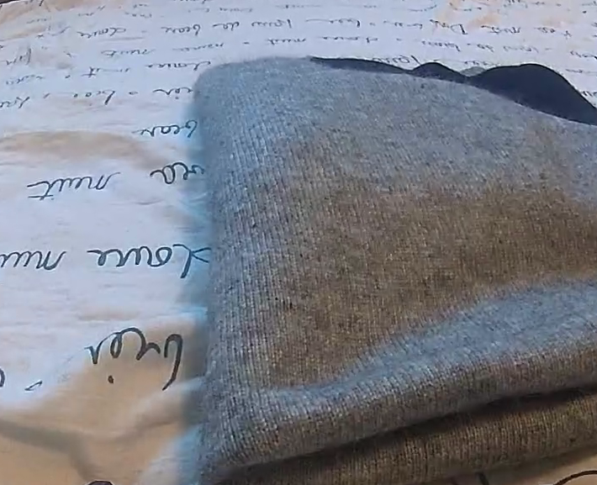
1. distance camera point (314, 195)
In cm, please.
17.9
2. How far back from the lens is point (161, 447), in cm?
14.3
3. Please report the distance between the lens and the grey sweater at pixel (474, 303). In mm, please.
161
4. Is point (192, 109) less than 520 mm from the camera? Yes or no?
yes
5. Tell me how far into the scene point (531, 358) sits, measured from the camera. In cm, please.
13.5
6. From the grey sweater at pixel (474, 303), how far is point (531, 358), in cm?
2.9
